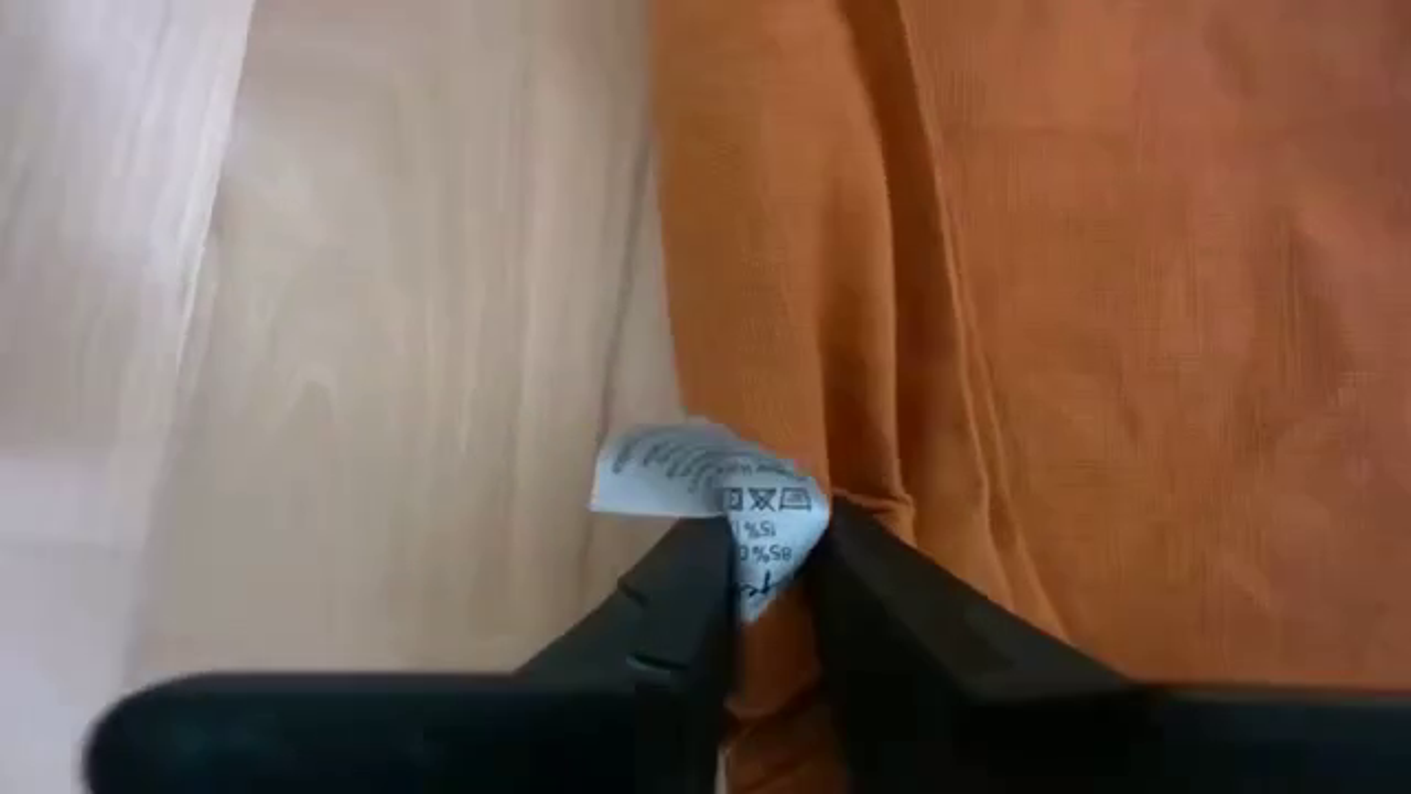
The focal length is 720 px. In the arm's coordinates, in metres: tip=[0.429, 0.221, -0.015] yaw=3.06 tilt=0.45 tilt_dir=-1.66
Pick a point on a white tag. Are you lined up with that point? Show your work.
White tag: at (759, 561)
Where the gripper would land: (777, 520)
Gap right in the picture ≈ -0.004 m
Gap up in the picture ≈ -0.004 m
Picture right, in the arm's axes = (cos(yaw), sin(yaw)) = (cos(3.06), sin(3.06)) = (-0.997, 0.082)
Picture up, in the arm's axes = (-sin(yaw), cos(yaw)) = (-0.082, -0.997)
Move = gap right · picture right + gap up · picture up = -0.004 · (-0.997, 0.082) + (-0.004) · (-0.082, -0.997) = (0.004, 0.004) m
Goal = tip + move = (0.429, 0.221) + (0.004, 0.004) = (0.433, 0.225) m
Length of the move = √(0.004² + 0.004²) = 0.006 m
Lined up (within 0.02 m)? 0.006 < 0.02, so yes
